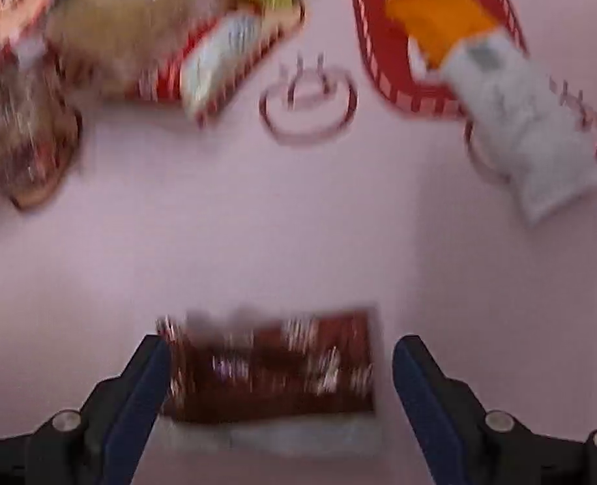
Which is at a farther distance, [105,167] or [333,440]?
[105,167]

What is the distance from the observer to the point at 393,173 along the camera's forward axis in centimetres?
15.8

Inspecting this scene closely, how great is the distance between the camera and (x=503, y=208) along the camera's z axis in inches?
5.85

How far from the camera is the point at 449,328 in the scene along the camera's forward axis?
0.140m

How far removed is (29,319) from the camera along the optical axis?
0.524 ft

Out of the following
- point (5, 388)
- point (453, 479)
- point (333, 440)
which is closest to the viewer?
point (453, 479)

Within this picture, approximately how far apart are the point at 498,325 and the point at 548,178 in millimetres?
61

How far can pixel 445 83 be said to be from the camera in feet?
0.544

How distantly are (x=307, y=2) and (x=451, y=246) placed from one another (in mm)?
148

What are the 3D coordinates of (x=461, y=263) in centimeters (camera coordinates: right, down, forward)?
(6.3, 0.8, 14.5)

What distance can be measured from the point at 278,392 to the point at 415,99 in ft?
0.439

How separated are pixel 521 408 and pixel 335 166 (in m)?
0.124

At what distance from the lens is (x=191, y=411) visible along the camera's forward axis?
4.88 inches

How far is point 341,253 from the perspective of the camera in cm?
15.2

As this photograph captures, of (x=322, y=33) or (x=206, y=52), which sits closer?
(x=206, y=52)

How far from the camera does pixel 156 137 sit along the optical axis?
0.575ft

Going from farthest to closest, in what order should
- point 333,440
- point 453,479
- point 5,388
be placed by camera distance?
point 5,388, point 333,440, point 453,479

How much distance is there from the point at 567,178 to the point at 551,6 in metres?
0.133

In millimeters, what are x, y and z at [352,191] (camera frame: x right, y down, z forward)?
(22, -20, 157)

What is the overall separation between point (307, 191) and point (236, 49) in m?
0.075

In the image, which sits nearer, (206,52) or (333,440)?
(333,440)

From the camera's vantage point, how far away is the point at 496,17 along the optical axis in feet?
0.571

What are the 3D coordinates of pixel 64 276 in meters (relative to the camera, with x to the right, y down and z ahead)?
(-0.109, 0.016, 0.163)
